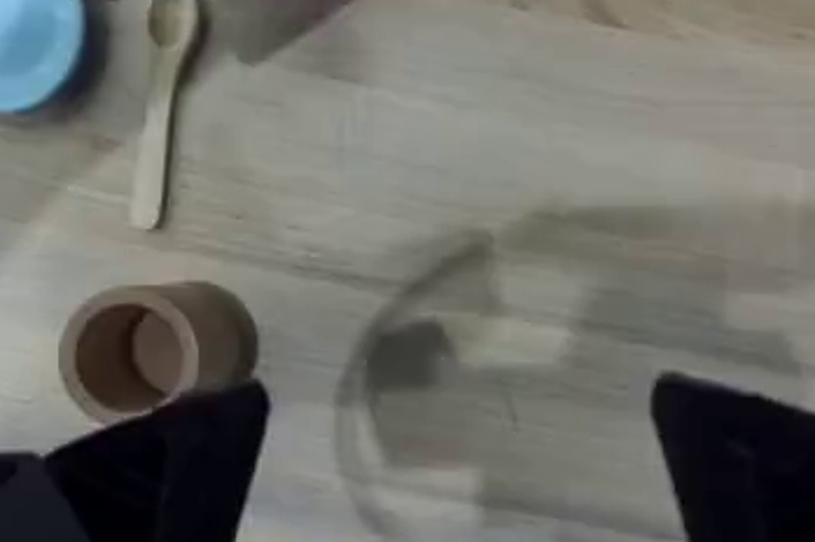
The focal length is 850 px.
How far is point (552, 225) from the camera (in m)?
0.387
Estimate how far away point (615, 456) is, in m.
0.395
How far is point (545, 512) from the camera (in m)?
0.398
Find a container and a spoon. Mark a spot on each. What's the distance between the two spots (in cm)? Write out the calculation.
Container: at (152, 349), depth ≈ 37.8 cm
Spoon: at (157, 110), depth ≈ 38.7 cm
Difference in the image plane ≈ 10.8 cm
Depth difference = 38.7 - 37.8 = 0.9 cm
Straight-line distance = √(difference in the image plane² + depth difference²) = √(10.8² + 0.9²) = 10.8 cm
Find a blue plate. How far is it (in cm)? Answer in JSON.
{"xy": [1, 24], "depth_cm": 38.5}
